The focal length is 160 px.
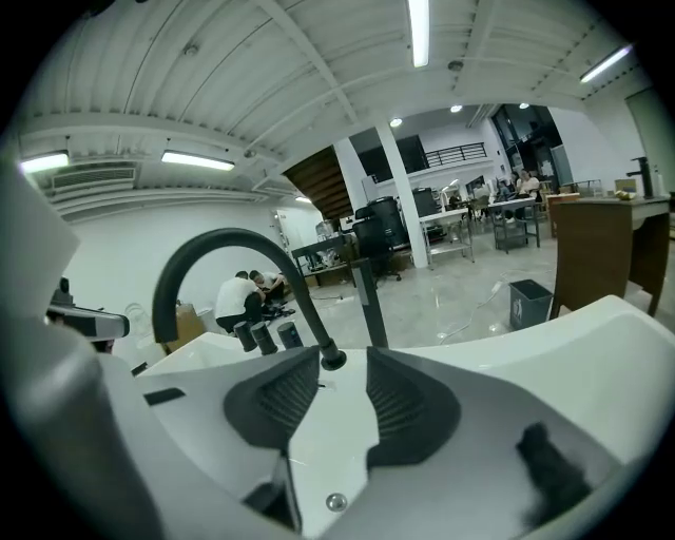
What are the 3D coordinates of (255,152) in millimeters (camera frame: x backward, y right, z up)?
(-2099, -1389, 1919)

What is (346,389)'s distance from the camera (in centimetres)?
24.5

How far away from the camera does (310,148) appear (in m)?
2.637

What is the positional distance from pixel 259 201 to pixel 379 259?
13.344 ft

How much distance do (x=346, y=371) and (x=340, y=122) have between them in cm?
354.7

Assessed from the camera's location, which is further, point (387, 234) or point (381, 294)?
point (387, 234)

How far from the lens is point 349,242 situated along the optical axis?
2.712 meters

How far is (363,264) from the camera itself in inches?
9.36

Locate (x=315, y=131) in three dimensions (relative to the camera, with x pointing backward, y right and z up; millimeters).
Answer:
(-2465, -464, 2622)

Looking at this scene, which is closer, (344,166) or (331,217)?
(344,166)

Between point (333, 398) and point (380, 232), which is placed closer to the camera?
point (333, 398)

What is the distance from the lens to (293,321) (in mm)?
2032

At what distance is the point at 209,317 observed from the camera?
7.220 feet

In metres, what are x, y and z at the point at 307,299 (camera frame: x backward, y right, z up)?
(-0.269, -0.057, -0.052)

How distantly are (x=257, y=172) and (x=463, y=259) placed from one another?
463.8 centimetres

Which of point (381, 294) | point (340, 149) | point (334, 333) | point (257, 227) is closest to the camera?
point (334, 333)

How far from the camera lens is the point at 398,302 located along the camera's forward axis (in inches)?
67.84

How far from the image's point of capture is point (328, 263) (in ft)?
10.171

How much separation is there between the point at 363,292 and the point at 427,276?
224.5cm

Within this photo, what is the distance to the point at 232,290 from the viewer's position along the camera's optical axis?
184.0cm

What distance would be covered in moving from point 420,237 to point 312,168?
9.621 feet

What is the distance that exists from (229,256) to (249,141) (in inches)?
99.09

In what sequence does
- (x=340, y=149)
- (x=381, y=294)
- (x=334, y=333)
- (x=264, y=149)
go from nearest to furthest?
(x=334, y=333) < (x=381, y=294) < (x=264, y=149) < (x=340, y=149)
